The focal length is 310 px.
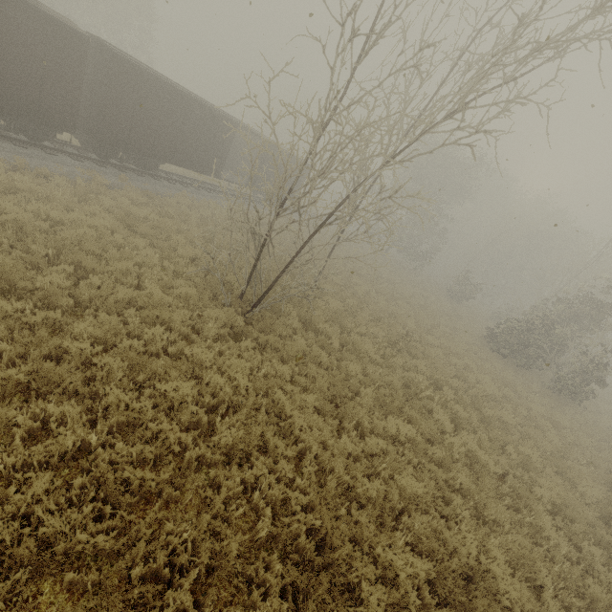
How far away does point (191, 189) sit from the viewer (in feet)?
64.4

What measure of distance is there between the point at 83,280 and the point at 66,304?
37.7 inches

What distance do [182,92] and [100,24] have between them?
944 inches

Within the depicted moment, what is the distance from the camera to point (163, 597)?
11.0ft

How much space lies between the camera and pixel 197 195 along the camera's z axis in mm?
19609

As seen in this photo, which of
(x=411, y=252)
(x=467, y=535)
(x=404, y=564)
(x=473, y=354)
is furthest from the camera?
(x=411, y=252)

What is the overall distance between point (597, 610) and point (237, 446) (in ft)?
24.0

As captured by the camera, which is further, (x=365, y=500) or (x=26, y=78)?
(x=26, y=78)

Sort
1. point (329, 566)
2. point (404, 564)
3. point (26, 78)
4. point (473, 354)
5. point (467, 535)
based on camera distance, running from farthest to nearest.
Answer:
point (473, 354), point (26, 78), point (467, 535), point (404, 564), point (329, 566)

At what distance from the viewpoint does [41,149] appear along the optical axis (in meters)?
13.1

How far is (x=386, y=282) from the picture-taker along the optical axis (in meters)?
23.0

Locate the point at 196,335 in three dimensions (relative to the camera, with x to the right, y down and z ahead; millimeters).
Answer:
(-2759, 735, 7711)

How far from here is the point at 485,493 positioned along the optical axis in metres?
7.24

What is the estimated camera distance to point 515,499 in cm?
785

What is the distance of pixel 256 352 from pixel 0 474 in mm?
4959

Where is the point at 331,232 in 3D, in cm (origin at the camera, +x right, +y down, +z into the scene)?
(280, -808, 3378)

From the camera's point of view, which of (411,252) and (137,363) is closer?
(137,363)

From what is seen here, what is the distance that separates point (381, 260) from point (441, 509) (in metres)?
26.8

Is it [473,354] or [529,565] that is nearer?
[529,565]

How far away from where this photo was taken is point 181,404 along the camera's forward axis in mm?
5668

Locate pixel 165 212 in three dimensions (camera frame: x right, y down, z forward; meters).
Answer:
(-6.17, -4.11, 13.48)

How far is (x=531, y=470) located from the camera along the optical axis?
9188mm

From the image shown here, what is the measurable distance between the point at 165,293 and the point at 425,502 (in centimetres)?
815
